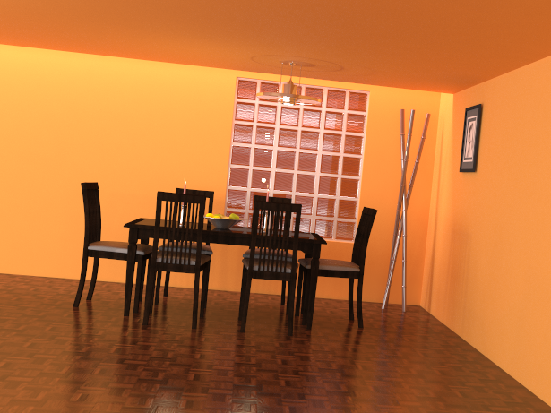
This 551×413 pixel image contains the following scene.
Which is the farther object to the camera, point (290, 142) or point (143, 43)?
point (290, 142)

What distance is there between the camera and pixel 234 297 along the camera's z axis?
20.1 feet

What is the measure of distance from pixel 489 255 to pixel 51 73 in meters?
3.68

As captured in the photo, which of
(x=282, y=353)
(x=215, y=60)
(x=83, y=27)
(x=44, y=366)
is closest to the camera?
(x=44, y=366)

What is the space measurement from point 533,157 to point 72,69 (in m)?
3.77

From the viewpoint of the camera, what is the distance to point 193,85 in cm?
638

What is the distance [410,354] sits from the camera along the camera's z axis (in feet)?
15.0

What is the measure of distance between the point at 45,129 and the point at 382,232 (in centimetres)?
278

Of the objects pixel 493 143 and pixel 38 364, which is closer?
pixel 38 364

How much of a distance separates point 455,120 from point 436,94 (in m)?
0.62

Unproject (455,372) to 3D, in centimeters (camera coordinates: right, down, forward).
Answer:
(96, 89, 419)

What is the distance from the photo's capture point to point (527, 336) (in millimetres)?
4012

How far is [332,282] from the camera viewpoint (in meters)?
6.48

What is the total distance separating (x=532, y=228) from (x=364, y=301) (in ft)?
8.49

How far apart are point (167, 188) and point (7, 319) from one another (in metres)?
2.02

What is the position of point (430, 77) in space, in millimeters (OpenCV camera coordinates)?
(1041, -868, 5273)

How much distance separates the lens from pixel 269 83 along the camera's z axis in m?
6.41

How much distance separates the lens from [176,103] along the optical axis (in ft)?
20.9

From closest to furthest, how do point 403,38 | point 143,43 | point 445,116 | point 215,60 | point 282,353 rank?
point 403,38, point 282,353, point 143,43, point 215,60, point 445,116

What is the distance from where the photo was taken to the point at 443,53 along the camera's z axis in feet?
14.1

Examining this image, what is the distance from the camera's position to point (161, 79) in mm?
6368

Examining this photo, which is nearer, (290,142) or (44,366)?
(44,366)

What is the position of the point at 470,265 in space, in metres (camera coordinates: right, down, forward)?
(1.28, 0.39, 5.14)
